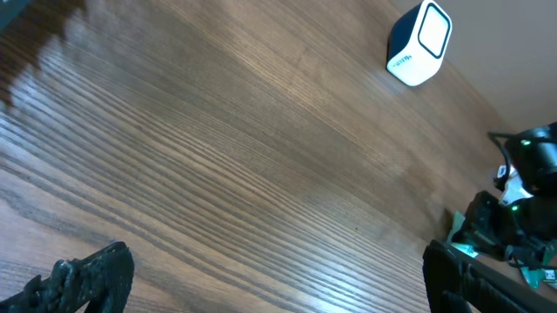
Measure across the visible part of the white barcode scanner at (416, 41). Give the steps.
True span ≈ 10.1 cm
Edge pixels: (391, 33), (445, 50)
Span in the image = sqrt((445 - 391)^2 + (50 - 33)^2) = 57 px
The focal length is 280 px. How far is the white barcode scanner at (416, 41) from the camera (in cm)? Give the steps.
Depth = focal length * true span / span in the image = 280 * 10.1 / 57 = 49.6 cm
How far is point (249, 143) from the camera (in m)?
0.329
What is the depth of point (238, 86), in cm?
34.1
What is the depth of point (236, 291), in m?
0.279
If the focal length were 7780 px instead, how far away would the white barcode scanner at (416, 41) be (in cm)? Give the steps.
Depth = focal length * true span / span in the image = 7780 * 10.1 / 57 = 1378.6 cm
